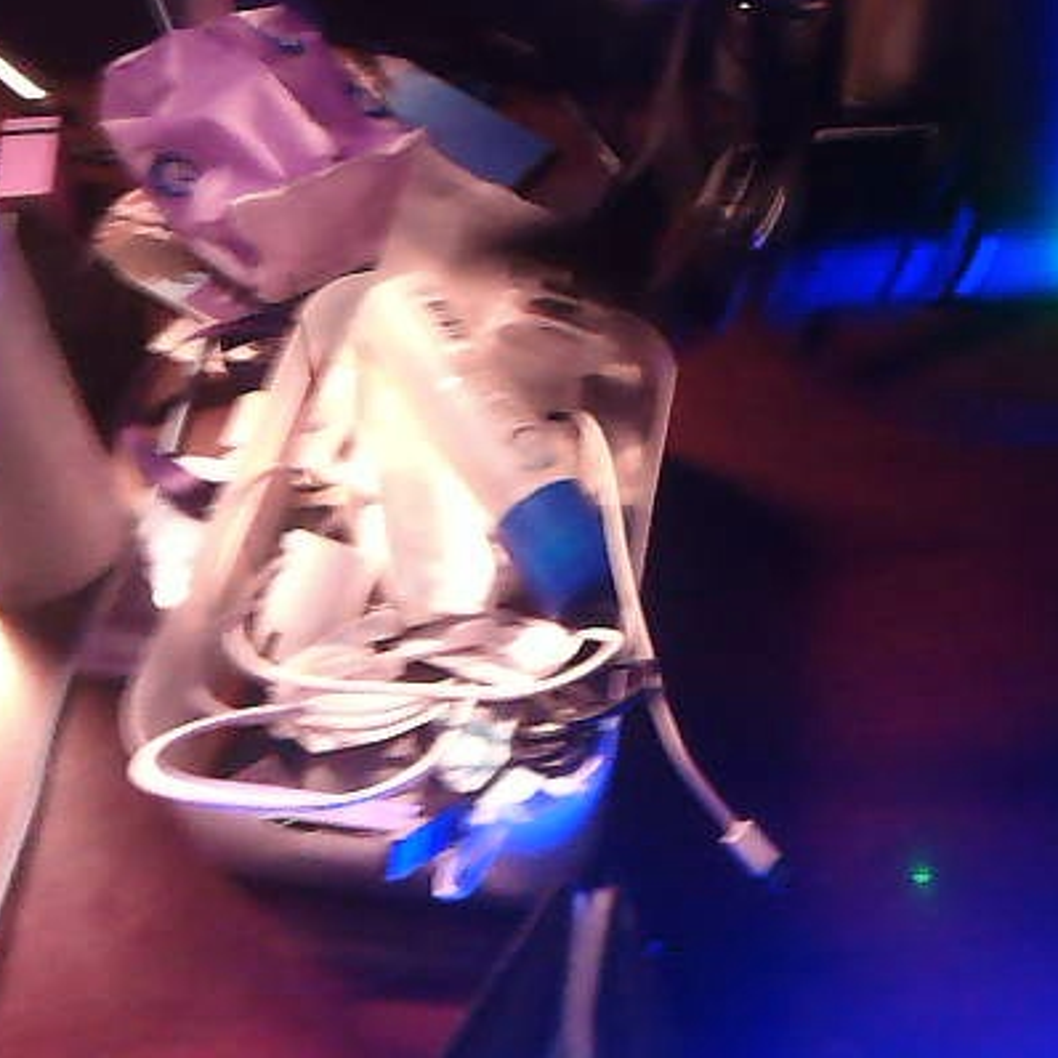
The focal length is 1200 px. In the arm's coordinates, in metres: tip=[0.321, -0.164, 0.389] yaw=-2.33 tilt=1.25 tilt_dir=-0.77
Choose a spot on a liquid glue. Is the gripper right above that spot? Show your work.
Liquid glue: at (474, 423)
Going straight down, the gripper lands: below the picture
Offset right in the picture ≈ -0.069 m
Offset up in the picture ≈ 0.271 m
Picture right, in the arm's axes = (cos(yaw), sin(yaw)) = (cos(-2.33), sin(-2.33)) = (-0.688, -0.725)
Picture up, in the arm's axes = (-sin(yaw), cos(yaw)) = (0.725, -0.688)
Move = offset right · picture right + offset up · picture up = -0.069 · (-0.688, -0.725) + 0.271 · (0.725, -0.688) = (0.244, -0.136) m
Goal = tip + move = (0.321, -0.164) + (0.244, -0.136) = (0.565, -0.300) m
Distance to move = √(0.244² + (-0.136)²) = 0.279 m
Lined up (within 0.02 m)? 0.279 ≥ 0.02, so no
